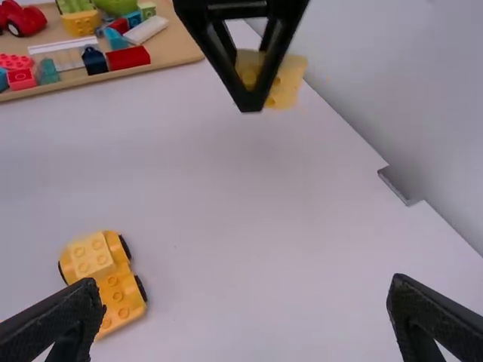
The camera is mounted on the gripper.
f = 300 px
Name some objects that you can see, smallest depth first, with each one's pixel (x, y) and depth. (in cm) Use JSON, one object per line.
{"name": "yellow toy car", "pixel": [106, 257], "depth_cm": 26.6}
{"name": "red toy block", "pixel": [17, 80], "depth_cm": 41.6}
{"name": "teal toy block", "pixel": [47, 73], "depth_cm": 42.5}
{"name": "dark blue toy block", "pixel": [94, 61], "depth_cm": 44.1}
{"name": "red toy block", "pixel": [118, 59], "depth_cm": 46.3}
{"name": "red toy car", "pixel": [20, 21], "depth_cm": 49.3}
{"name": "teal toy block", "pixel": [116, 41], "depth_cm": 49.5}
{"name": "red toy block", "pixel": [121, 25], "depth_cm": 52.1}
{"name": "white toy block", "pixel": [143, 32], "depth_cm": 53.6}
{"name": "wooden tray", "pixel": [173, 46], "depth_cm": 54.4}
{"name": "teal toy block", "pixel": [134, 18], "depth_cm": 54.6}

